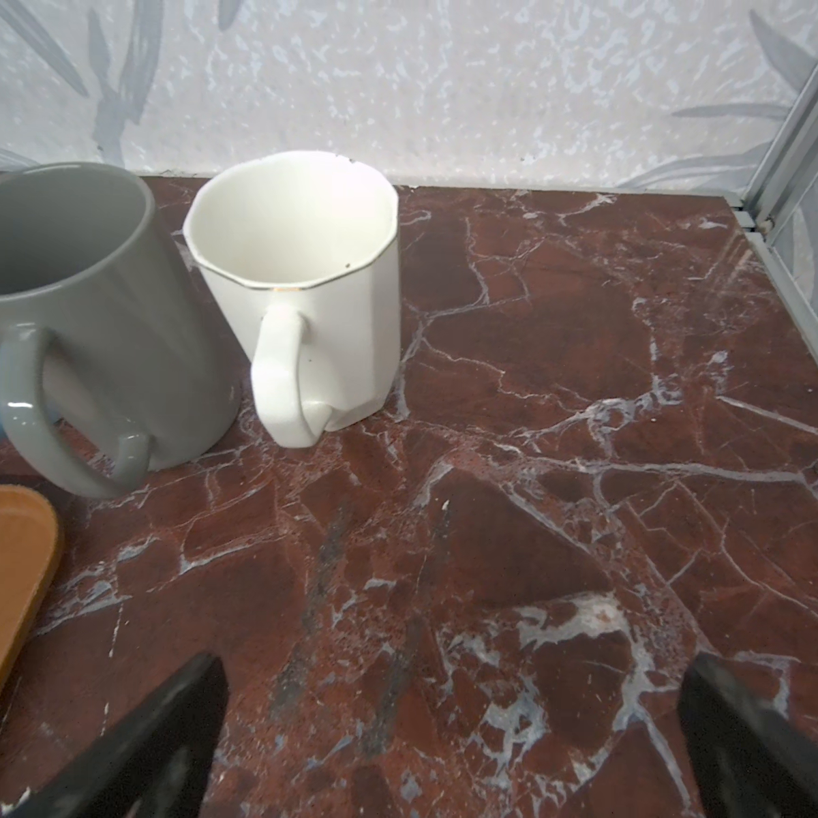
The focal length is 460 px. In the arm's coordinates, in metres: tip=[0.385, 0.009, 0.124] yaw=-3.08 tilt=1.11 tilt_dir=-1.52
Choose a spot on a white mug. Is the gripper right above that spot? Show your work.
White mug: pixel (292, 223)
Going straight down, the gripper lands at: (433, 728)
Error right in the picture ≈ -0.072 m
Error up in the picture ≈ 0.186 m
Picture right, in the arm's axes = (cos(yaw), sin(yaw)) = (cos(-3.08), sin(-3.08)) = (-0.998, -0.062)
Picture up, in the arm's axes = (-sin(yaw), cos(yaw)) = (0.062, -0.998)
Move = error right * picture right + error up * picture up = -0.072 * (-0.998, -0.062) + 0.186 * (0.062, -0.998) = (0.083, -0.181) m
Target = tip + move = (0.385, 0.009) + (0.083, -0.181) = (0.468, -0.172) m
Length of the move = sqrt(0.083^2 + (-0.181)^2) = 0.199 m
Lined up (within 0.02 m)? 0.199 >= 0.02, so no
